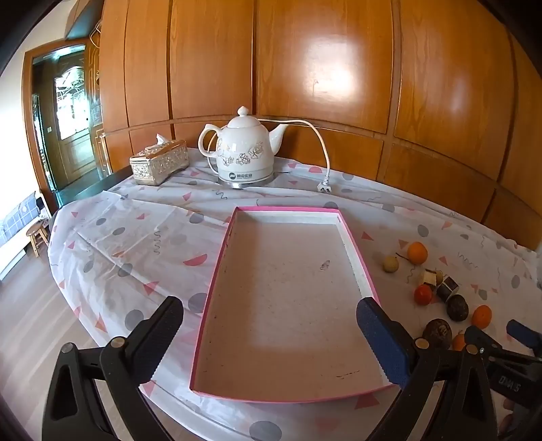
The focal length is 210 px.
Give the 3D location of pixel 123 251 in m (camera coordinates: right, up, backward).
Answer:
(-0.261, -0.026, -0.305)

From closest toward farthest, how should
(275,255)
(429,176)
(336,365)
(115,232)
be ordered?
(336,365) → (275,255) → (115,232) → (429,176)

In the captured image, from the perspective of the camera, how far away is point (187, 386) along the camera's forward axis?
0.159 m

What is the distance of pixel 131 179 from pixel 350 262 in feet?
2.336

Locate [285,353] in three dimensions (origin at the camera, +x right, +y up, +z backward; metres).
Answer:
(0.016, -0.118, -0.188)

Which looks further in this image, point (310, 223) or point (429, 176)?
point (429, 176)

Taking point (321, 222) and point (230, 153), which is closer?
point (321, 222)

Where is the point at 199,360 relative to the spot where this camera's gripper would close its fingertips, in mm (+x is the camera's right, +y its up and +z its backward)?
(-64, -78, -29)

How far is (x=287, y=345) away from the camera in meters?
0.195

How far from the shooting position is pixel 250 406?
14.5 centimetres

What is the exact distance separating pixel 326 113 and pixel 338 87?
8.2 cm

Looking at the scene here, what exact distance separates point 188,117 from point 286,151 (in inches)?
15.82

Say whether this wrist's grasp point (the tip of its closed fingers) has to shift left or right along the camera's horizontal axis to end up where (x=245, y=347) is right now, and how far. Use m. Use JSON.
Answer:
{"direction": "left", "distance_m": 0.025}

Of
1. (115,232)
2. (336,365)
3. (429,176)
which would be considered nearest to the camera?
(336,365)

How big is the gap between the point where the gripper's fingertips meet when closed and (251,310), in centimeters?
11.2

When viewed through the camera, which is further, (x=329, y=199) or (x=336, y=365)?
(x=329, y=199)

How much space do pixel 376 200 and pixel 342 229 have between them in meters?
0.194

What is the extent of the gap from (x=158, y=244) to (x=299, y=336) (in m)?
0.274

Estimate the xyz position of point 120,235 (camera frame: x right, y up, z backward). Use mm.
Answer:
(-301, 3, -344)

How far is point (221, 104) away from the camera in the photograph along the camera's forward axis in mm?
558

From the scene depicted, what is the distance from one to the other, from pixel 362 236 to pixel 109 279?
43.6 cm

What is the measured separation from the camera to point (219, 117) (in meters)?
0.593

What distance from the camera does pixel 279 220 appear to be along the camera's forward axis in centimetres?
36.8

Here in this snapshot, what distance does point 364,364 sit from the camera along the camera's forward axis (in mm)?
170

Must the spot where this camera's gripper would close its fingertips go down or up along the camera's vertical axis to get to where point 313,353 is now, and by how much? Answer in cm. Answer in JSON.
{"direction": "down", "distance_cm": 8.5}

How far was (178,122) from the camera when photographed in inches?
25.91

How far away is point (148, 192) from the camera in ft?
1.604
